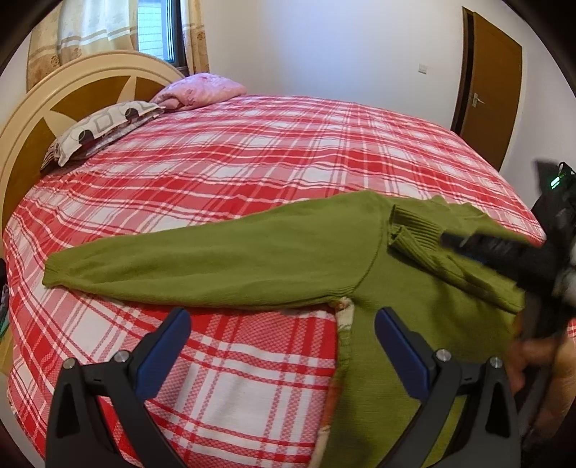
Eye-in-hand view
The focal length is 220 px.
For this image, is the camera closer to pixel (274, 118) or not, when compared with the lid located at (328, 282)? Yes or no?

No lid in this image.

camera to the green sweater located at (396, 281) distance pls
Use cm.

19.3 centimetres.

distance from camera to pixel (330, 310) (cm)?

18.0 centimetres.

